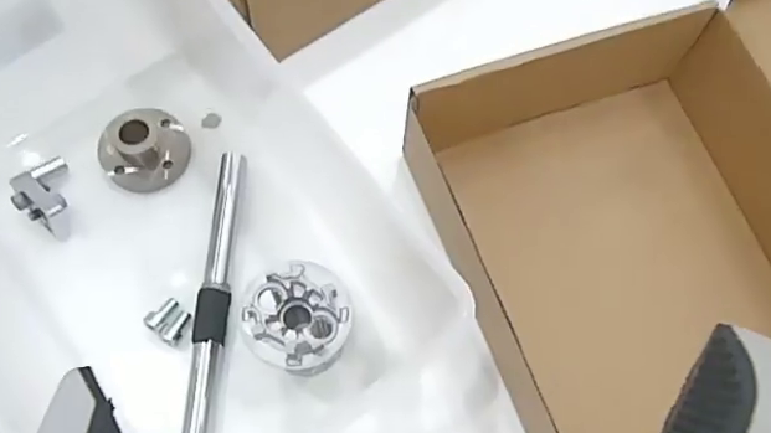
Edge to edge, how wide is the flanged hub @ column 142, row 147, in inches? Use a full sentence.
For the flanged hub @ column 142, row 147, the width is 2.2 in.
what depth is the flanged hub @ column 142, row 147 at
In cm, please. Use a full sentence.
The depth of the flanged hub @ column 142, row 147 is 35.7 cm.
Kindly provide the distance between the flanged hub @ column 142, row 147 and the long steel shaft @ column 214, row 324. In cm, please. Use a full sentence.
The distance separating the flanged hub @ column 142, row 147 and the long steel shaft @ column 214, row 324 is roughly 11.9 cm.
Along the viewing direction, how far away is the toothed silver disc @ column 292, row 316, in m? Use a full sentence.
The toothed silver disc @ column 292, row 316 lies at roughly 0.344 m from the camera.
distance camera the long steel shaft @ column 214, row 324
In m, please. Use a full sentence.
The long steel shaft @ column 214, row 324 appears at a camera distance of 0.340 m.
